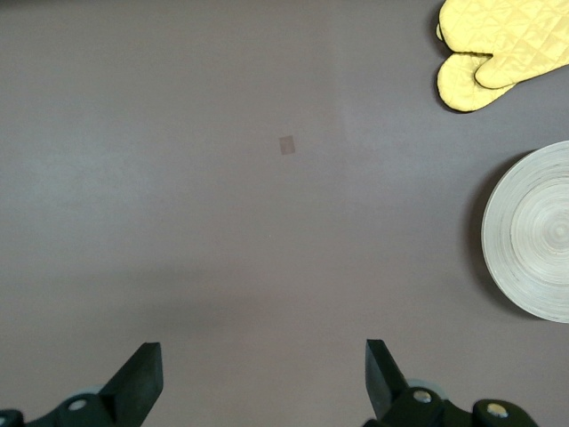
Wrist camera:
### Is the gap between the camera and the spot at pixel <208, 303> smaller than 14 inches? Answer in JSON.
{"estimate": false}

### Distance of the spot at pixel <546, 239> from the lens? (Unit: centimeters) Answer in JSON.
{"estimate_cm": 58}

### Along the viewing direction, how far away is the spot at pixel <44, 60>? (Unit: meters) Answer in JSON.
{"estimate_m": 0.59}

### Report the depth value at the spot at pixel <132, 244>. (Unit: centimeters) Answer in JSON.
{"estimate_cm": 60}

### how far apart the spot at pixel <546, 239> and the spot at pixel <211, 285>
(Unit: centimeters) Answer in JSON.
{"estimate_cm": 58}

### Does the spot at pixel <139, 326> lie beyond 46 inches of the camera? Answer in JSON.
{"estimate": false}

